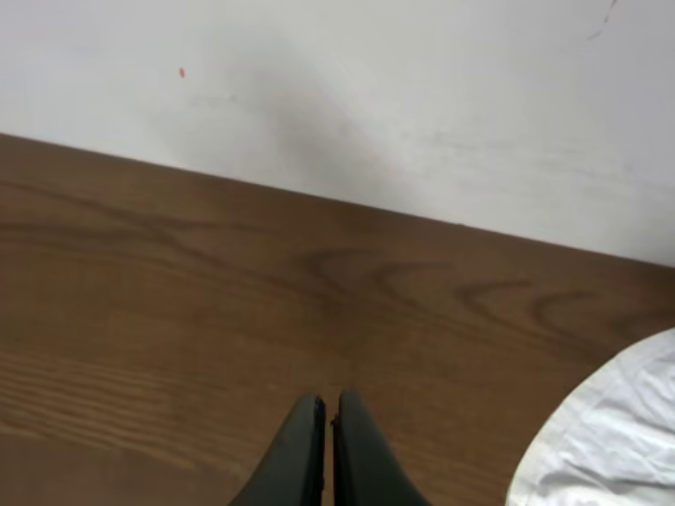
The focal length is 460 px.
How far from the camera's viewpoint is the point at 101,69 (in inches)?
19.23

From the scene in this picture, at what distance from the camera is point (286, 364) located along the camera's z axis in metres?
0.51

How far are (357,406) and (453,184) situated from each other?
1.676 ft

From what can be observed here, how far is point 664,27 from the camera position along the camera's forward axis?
1.207 feet

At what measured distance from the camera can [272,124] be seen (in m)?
0.52

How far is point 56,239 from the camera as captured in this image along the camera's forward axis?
543 mm

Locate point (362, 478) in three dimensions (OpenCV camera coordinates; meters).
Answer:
(0.003, 0.030, 0.061)

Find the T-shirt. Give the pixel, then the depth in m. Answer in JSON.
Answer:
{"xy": [667, 420], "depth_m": 0.527}

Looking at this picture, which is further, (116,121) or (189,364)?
(116,121)

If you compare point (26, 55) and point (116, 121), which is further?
point (116, 121)

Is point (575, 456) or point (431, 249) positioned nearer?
point (575, 456)

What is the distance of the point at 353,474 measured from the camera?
6.2 cm

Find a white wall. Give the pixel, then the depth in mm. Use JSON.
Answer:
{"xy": [431, 97], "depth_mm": 459}

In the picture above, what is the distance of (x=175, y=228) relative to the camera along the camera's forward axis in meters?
0.57

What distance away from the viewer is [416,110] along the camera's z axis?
0.48m

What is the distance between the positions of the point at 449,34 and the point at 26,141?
0.56 meters

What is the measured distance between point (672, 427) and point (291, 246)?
0.49 m

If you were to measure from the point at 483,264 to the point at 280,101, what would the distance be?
329mm

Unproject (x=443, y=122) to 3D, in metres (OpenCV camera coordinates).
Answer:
(0.111, -0.136, 0.483)
